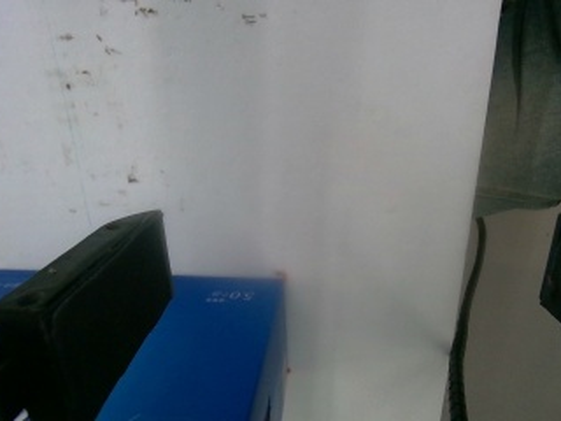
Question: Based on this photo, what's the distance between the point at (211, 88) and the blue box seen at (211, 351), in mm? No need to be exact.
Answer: 175 mm

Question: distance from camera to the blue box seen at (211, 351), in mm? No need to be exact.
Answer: 236 mm

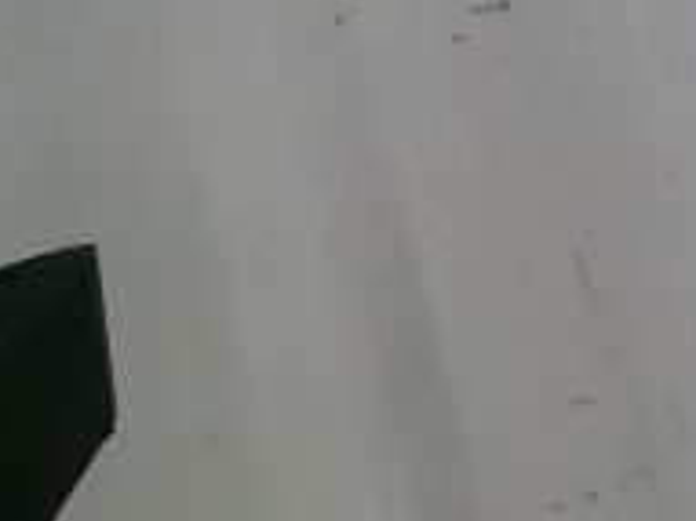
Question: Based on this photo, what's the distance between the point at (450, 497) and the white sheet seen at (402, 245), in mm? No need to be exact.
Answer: 77 mm

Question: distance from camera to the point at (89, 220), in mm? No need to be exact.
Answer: 257 mm

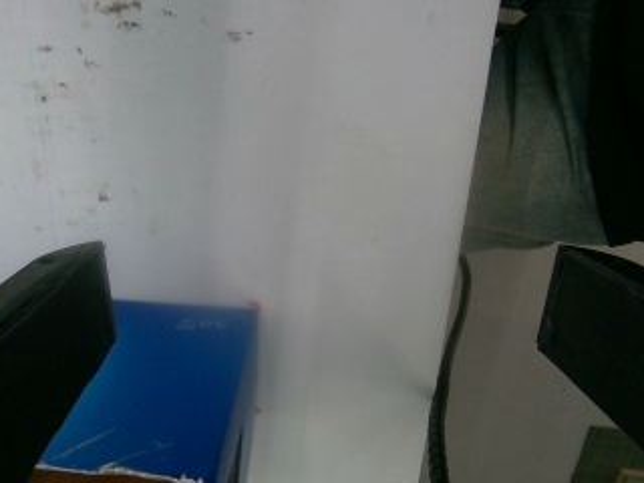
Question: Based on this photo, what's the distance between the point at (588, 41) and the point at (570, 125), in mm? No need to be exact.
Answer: 69 mm

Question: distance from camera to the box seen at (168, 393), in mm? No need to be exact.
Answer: 234 mm

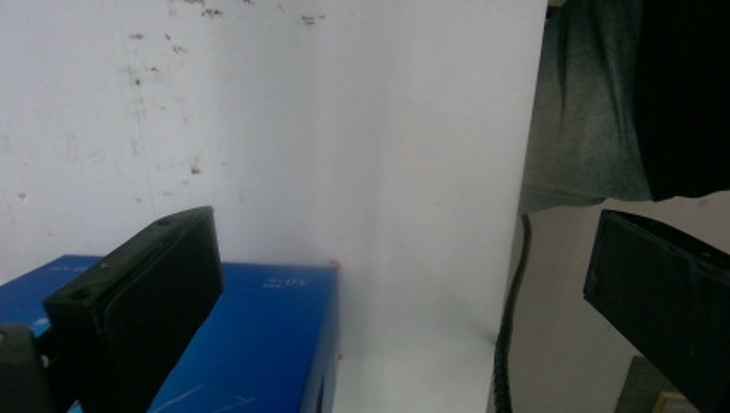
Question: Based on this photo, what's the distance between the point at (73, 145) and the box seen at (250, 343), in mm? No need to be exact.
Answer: 222 mm

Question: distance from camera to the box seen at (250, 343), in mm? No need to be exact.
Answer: 229 mm

